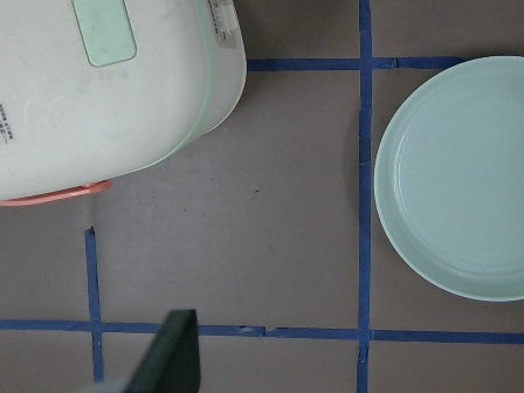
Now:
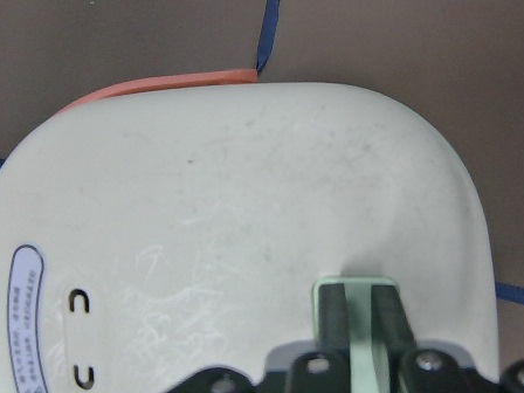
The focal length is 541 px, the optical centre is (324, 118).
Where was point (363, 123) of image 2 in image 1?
out of view
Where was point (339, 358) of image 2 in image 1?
on the gripper
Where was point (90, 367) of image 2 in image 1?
out of view
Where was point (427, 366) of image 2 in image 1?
on the gripper
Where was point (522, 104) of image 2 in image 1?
out of view
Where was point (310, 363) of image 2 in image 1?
on the gripper
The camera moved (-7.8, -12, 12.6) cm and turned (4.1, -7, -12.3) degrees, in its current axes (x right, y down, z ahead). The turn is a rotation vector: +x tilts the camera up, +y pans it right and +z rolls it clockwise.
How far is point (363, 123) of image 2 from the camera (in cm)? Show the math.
Match in image 1: out of view, so can't triangulate
Estimated depth ≈ 17.1 cm
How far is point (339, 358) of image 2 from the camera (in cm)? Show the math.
Match in image 1: it moves with the camera, so can't triangulate
Estimated depth ≈ 11.6 cm
